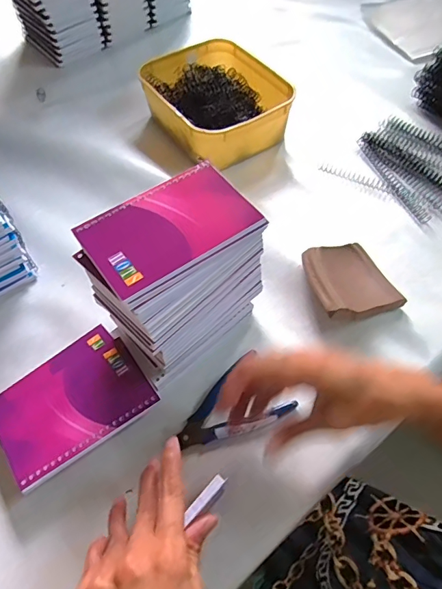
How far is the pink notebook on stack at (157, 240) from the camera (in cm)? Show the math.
Edge pixels: (95, 267), (239, 192)
Real size ~ 12.9 cm
Size in the image = sqrt((239 - 95)**2 + (267 - 192)**2) = 162 px
Focal length ~ 430 px
Distance from the camera = focal length * real size / size in the image = 430 * 12.9 / 162 = 34.2 cm
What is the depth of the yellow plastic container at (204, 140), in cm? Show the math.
Edge pixels: (162, 127), (278, 74)
Real size ~ 18.0 cm
Size in the image = sqrt((278 - 162)**2 + (127 - 74)**2) = 128 px
Distance from the camera = focal length * real size / size in the image = 430 * 18.0 / 128 = 60.5 cm
